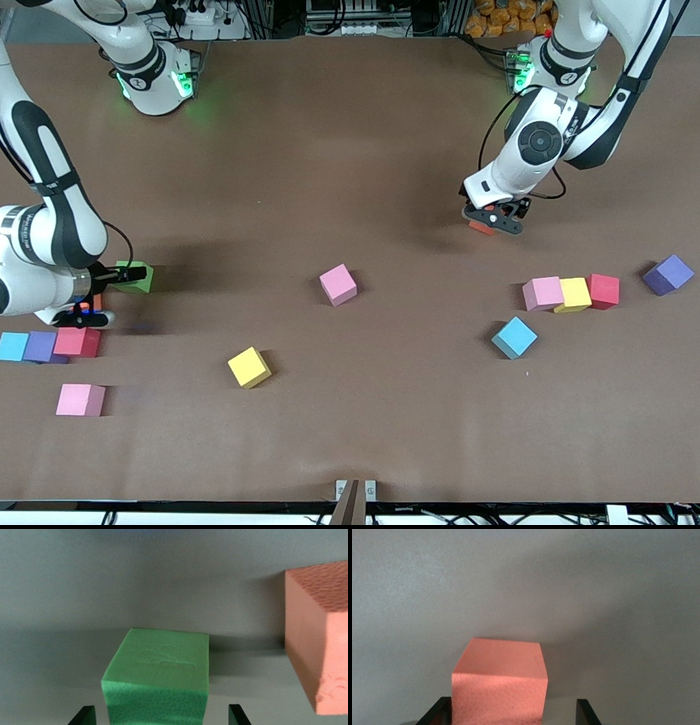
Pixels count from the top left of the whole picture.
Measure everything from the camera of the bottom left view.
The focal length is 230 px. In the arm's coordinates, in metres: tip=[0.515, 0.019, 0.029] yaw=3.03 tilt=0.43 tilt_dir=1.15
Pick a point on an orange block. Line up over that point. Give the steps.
Orange block: at (330, 639)
Going straight down, the gripper lands at: (162, 707)
Gap right in the image ≈ 0.080 m
Gap up in the image ≈ 0.080 m
Image right, in the arm's axes = (cos(yaw), sin(yaw)) = (cos(3.03), sin(3.03)) = (-0.994, 0.111)
Image up, in the arm's axes = (-sin(yaw), cos(yaw)) = (-0.111, -0.994)
Move = gap right × image right + gap up × image up = 0.080 × (-0.994, 0.111) + 0.080 × (-0.111, -0.994) = (-0.088, -0.071) m
New position = tip + move = (0.515, 0.019) + (-0.088, -0.071) = (0.427, -0.052) m
Distance to move = √((-0.088)² + (-0.071)²) = 0.113 m
Lined up before moving (within 0.02 m)? 0.113 ≥ 0.02, so no
